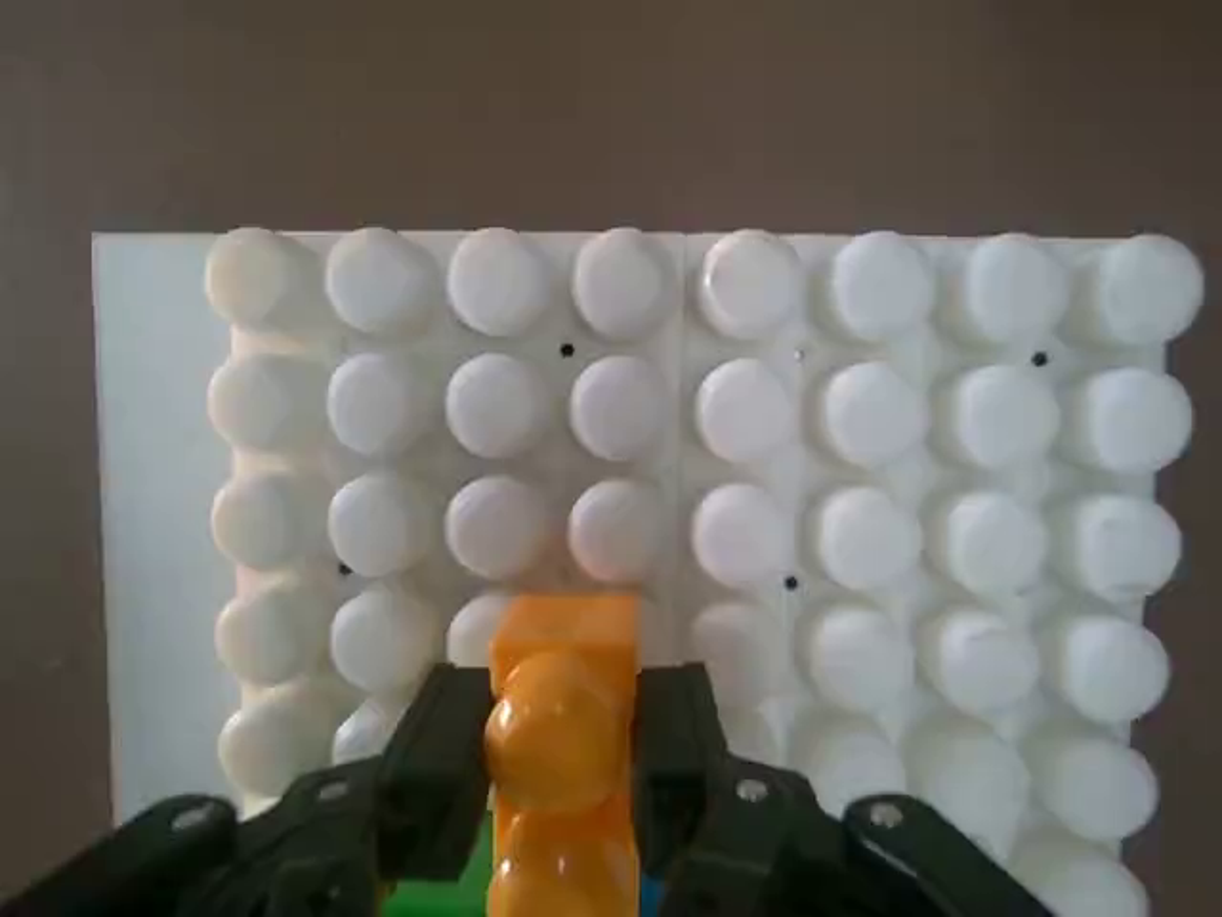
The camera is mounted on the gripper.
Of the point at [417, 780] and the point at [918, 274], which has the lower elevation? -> The point at [918, 274]
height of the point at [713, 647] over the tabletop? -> Approx. 3.3 cm
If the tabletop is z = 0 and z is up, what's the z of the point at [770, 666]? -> Approx. 3.1 cm
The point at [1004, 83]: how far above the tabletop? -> Approx. 0.0 cm
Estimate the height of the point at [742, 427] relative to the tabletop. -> Approx. 3.3 cm
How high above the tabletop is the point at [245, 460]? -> Approx. 2.7 cm
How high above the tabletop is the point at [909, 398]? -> Approx. 3.4 cm
